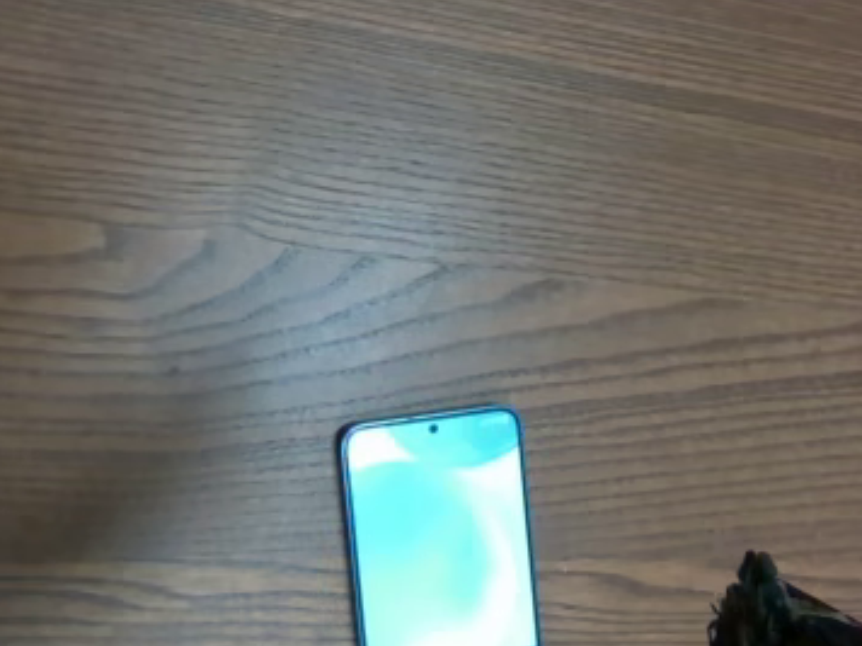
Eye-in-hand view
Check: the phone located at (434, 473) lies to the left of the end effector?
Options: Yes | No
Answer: No
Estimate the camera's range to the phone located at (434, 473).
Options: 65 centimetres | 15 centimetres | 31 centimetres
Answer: 31 centimetres
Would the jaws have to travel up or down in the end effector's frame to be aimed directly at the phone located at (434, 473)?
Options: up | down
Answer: down
